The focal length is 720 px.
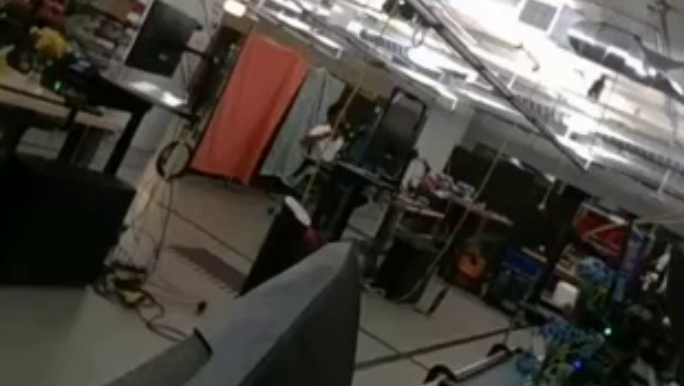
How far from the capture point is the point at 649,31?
4928mm

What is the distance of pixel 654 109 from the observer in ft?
17.57

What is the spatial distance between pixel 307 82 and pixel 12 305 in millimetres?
3073

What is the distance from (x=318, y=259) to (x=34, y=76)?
395.6cm

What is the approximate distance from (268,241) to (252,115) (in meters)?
3.02

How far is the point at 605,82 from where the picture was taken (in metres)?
5.48

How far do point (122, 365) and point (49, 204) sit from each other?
838 mm

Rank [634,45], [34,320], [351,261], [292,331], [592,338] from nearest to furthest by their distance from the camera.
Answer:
[292,331] < [351,261] < [592,338] < [34,320] < [634,45]

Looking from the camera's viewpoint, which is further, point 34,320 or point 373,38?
point 373,38

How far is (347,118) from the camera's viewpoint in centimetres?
586.8

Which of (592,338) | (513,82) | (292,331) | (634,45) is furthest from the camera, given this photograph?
(513,82)

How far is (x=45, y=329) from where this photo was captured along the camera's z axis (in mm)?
3282

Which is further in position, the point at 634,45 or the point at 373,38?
the point at 373,38

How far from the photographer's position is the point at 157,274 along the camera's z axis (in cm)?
452.1

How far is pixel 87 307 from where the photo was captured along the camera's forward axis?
3679mm

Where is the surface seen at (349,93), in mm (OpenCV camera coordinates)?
(77, -813, 5877)

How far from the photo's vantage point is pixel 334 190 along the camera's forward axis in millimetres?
5951

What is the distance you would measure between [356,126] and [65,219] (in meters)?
2.74

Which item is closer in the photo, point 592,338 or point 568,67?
point 592,338

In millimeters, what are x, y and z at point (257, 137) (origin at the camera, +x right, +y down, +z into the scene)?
(-642, -438, 5759)

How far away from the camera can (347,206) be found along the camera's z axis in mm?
5979

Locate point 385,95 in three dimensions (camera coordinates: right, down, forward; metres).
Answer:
(0.363, -0.798, 5.865)
